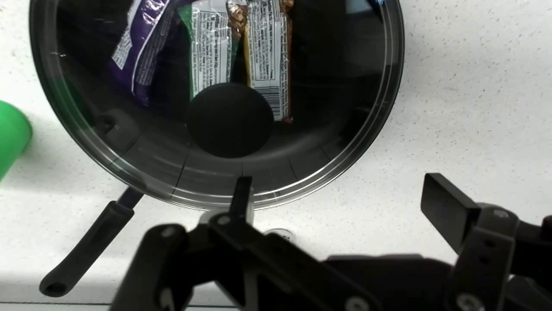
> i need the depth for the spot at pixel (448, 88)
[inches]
13.7 in
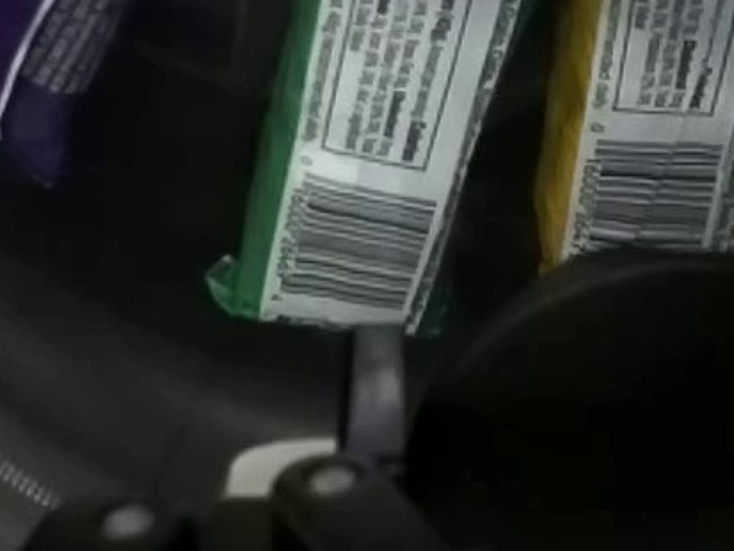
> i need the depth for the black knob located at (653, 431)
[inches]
5.8 in
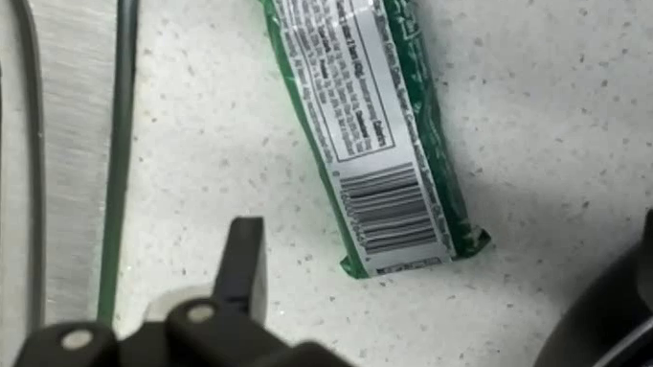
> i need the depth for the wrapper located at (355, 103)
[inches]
8.5 in
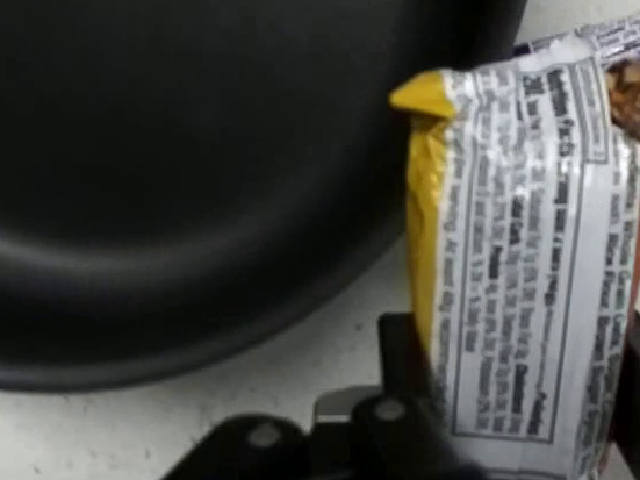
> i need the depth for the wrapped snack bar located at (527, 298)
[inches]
5.6 in
